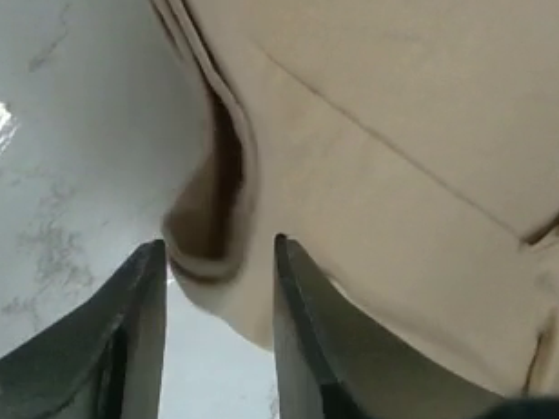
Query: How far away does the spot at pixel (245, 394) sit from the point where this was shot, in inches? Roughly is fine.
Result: 15 in
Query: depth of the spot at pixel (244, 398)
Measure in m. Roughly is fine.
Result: 0.39 m
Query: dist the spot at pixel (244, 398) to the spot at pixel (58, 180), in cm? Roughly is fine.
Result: 17 cm
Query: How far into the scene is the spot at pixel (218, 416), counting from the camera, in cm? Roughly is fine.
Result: 39 cm
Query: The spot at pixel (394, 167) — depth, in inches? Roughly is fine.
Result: 15 in
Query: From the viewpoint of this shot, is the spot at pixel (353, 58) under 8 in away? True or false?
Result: false
